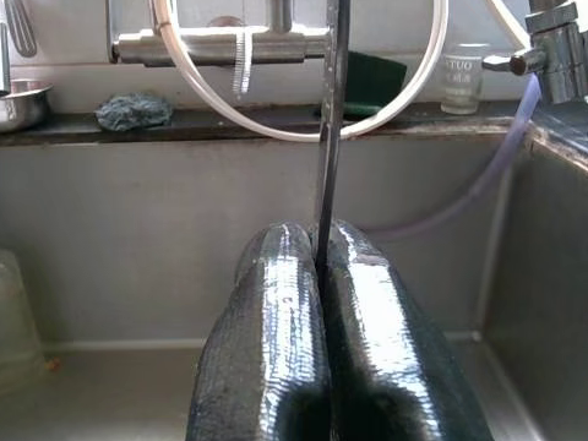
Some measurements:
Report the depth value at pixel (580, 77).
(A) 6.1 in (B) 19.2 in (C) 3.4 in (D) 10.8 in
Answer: (D)
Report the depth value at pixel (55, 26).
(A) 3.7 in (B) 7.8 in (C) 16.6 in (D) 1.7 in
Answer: (C)
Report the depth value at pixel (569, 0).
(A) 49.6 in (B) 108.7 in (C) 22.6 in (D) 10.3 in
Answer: (D)
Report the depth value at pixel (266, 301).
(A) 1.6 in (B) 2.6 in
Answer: (B)
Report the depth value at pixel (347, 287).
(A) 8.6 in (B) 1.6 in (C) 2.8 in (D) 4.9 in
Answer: (C)
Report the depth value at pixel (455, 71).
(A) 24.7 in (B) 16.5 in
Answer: (B)
